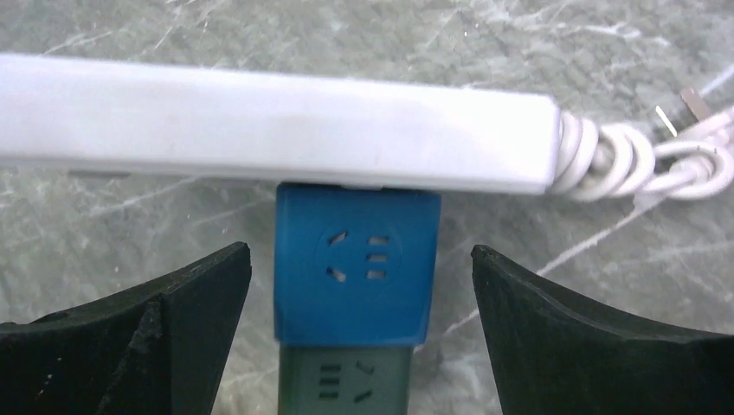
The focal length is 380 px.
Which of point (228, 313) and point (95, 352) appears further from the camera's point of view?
point (228, 313)

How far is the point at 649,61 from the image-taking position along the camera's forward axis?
0.20 m

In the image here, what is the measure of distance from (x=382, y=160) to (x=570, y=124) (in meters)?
0.07

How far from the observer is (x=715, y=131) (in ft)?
0.54

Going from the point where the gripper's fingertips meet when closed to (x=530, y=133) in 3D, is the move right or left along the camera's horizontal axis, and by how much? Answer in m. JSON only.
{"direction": "right", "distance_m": 0.052}

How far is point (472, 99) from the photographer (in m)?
0.11

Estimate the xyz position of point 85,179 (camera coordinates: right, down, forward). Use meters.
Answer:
(-0.212, -0.019, 0.273)

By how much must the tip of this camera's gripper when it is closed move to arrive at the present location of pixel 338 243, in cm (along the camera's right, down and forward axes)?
(-0.6, -0.6, -2.5)

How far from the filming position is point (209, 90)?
0.10 metres

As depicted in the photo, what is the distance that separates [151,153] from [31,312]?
10.89 inches

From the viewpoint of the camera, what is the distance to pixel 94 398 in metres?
0.07

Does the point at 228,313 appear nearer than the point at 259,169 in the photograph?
No

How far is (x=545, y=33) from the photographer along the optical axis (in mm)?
209

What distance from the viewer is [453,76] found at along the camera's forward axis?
0.718ft

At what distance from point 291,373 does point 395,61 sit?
180mm

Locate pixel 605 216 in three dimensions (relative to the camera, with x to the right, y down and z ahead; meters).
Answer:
(0.122, 0.006, 0.197)

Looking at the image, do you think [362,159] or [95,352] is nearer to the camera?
[95,352]

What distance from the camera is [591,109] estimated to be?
202mm

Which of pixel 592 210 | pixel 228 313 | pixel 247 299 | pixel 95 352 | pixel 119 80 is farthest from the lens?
pixel 247 299

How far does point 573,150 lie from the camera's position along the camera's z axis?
0.13m

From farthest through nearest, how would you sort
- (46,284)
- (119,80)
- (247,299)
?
(46,284) > (247,299) > (119,80)

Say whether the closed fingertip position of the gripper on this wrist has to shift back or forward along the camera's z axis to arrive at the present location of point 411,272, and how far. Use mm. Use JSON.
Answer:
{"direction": "back", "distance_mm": 21}

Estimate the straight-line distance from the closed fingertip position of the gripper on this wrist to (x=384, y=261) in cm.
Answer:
2.5

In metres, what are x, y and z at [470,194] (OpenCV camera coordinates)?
(0.055, -0.006, 0.212)

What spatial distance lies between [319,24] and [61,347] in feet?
0.75

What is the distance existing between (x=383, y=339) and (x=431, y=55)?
16.7 cm
